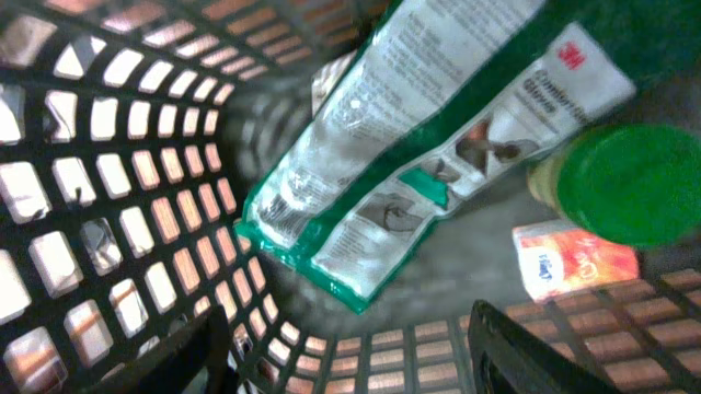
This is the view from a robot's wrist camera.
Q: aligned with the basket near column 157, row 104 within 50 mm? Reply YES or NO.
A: NO
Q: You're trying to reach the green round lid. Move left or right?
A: Right.
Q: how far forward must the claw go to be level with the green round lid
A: About 106 mm, forward only.
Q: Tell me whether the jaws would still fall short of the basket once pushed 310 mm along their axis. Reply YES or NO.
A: NO
